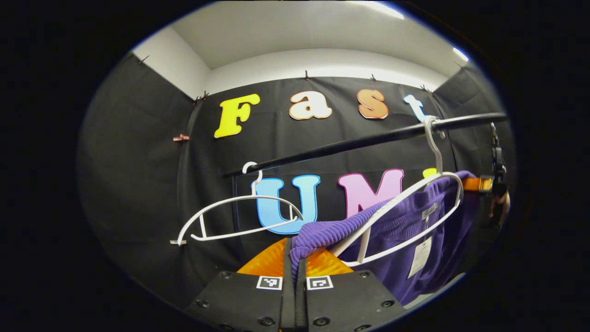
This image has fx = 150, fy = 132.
<question>From the viewpoint of this shot, is the black rail @ 350,144 under 20 inches away?</question>
<answer>Yes.</answer>
<question>The surface at 363,216 vs the surface at 246,145, which is nearer the lens?</question>
<answer>Closer: the surface at 363,216</answer>
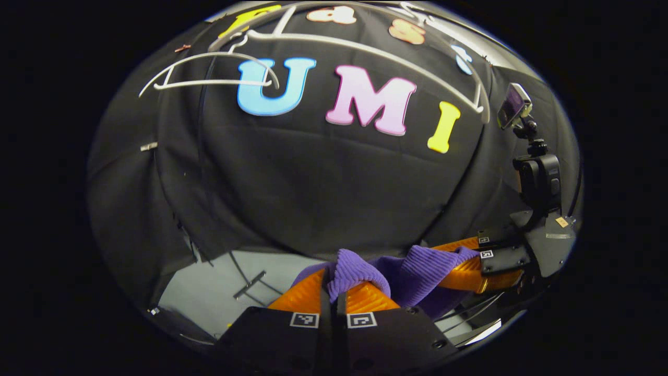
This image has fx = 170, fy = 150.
<question>From the viewpoint of this shot, is the grey floor @ 219,282 under 9 inches away?</question>
<answer>No.</answer>
<question>The surface at 345,75 vs the surface at 450,149, which is nearer the lens?</question>
<answer>Closer: the surface at 345,75</answer>
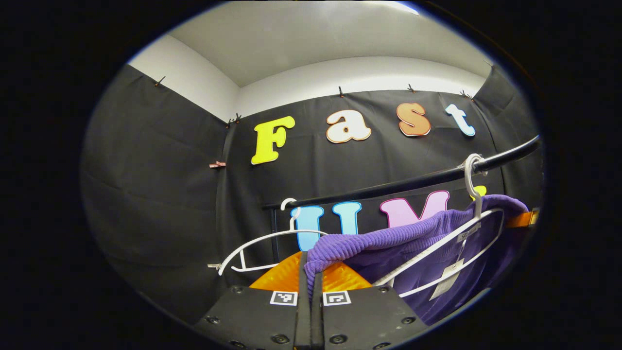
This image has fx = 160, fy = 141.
<question>From the viewpoint of this shot, is the surface at 229,81 under 100 inches away?</question>
<answer>Yes.</answer>
<question>The black rail @ 388,186 vs the surface at 239,279, which is nearer the lens?</question>
<answer>Closer: the black rail @ 388,186</answer>
